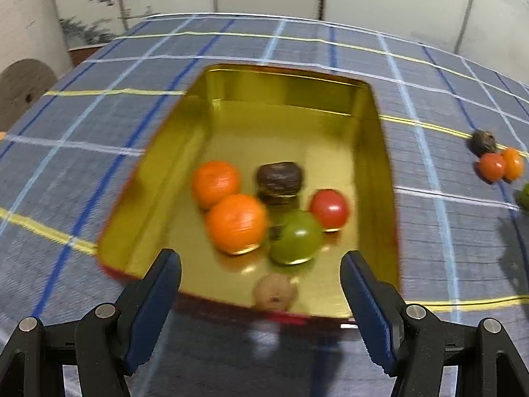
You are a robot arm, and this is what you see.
Planning a pinch grasp on the dark wrinkled fruit located at 280,181: how wide is it? (Unit: cm) Just the number.
3.5
Estimate depth: the orange fruit located at 215,181. (Unit: cm) Just the number.
20.4
Based on this photo, what's the distance between the orange fruit located at 215,181 and the dark wrinkled fruit located at 280,181? (Unit: cm) Just the number.
4.7
